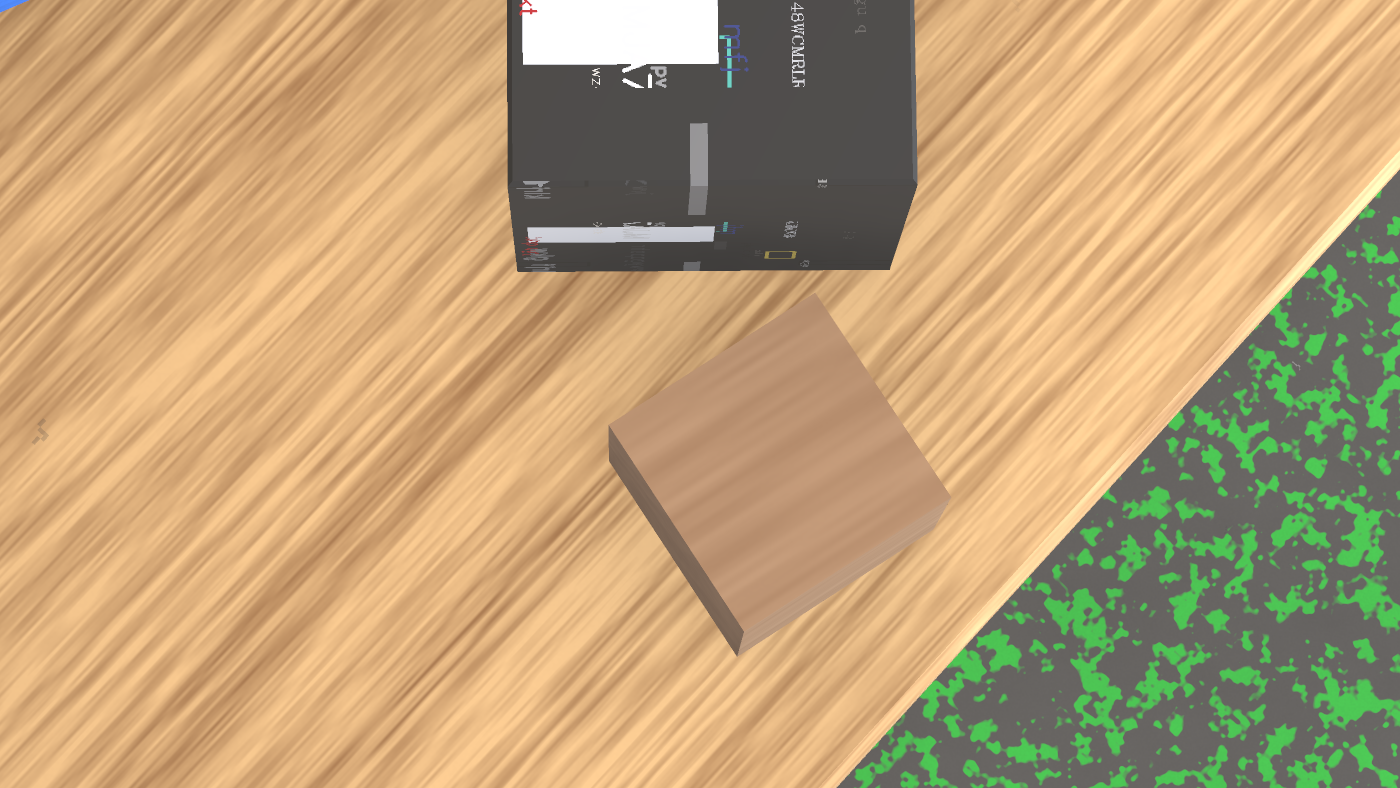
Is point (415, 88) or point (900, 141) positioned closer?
point (900, 141)

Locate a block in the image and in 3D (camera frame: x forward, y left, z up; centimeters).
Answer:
[776, 474], at (72.3, -1.3, -1.3)

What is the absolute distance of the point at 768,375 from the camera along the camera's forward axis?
0.725 metres

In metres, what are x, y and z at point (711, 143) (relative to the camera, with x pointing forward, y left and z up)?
(0.698, -0.002, 0.040)

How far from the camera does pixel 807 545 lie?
72.1 centimetres

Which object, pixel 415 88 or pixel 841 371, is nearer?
pixel 841 371

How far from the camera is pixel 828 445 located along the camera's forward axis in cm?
72.4

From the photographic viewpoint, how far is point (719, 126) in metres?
0.699

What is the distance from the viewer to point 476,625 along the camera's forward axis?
75.9 cm

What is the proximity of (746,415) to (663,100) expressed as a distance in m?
0.058

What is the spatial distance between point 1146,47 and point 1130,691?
0.637 meters

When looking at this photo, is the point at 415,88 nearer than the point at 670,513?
No

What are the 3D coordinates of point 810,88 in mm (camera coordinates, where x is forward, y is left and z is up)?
(700, -18, 49)

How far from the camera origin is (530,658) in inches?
29.85

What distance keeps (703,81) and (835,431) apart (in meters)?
0.065

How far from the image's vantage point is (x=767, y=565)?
2.363 ft

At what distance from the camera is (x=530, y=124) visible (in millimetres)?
698

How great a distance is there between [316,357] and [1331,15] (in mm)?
191
